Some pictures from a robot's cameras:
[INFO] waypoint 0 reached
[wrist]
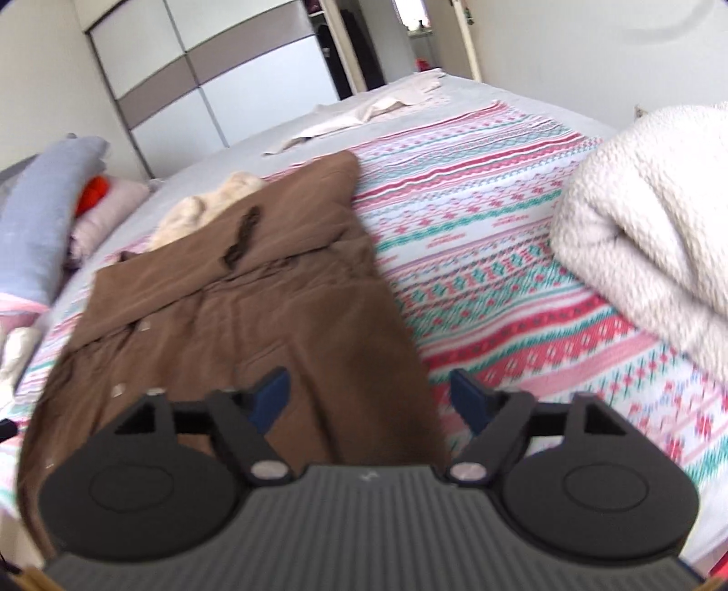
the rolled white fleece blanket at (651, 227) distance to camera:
13.6 centimetres
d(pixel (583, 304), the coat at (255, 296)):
28.2 centimetres
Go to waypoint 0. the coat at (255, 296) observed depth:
31.6 centimetres
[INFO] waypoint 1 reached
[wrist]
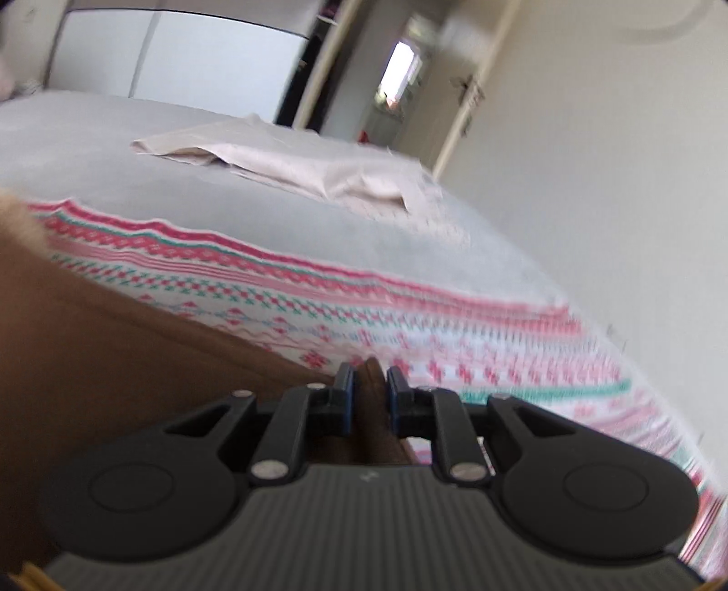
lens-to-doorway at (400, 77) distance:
310.3 centimetres
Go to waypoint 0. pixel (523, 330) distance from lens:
20.7 centimetres
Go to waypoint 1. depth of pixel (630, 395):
28.1 centimetres
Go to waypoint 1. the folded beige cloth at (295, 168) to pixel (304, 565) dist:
47.6 centimetres
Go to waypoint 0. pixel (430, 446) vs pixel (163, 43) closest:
pixel (430, 446)
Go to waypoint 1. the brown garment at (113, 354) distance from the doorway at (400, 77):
385.2 centimetres
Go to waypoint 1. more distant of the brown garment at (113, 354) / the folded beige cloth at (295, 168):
the folded beige cloth
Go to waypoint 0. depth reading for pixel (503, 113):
57.3 centimetres
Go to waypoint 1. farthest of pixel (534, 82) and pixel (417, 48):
pixel (417, 48)
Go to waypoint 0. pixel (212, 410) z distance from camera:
7.7 centimetres
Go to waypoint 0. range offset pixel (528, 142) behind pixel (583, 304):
23.0 centimetres
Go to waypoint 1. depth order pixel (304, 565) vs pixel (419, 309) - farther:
pixel (419, 309)
